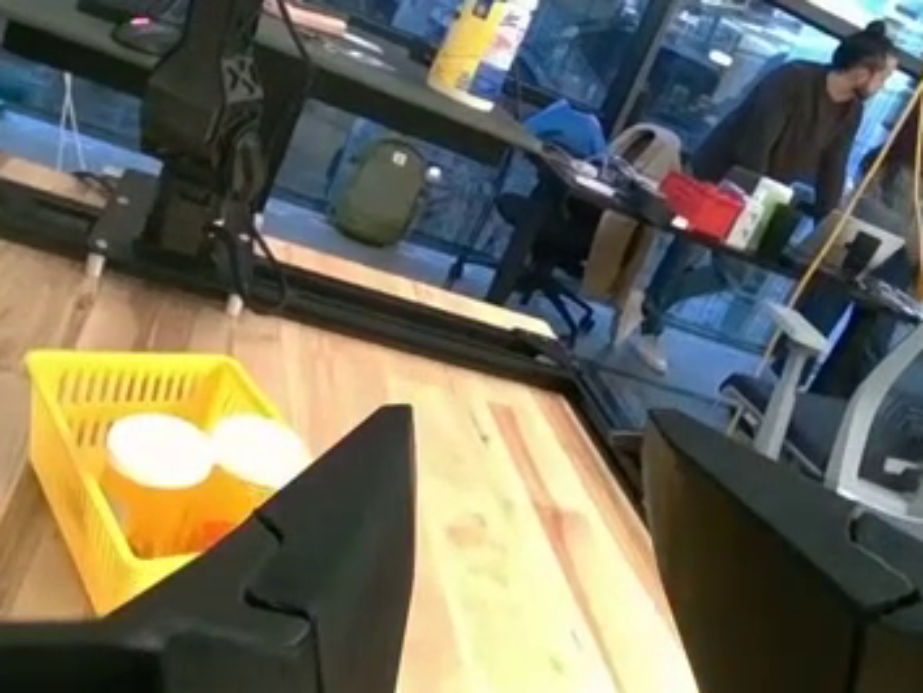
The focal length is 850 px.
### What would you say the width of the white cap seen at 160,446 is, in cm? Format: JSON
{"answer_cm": 4.1}

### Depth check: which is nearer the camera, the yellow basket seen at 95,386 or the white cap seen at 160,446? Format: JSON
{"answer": "white cap"}

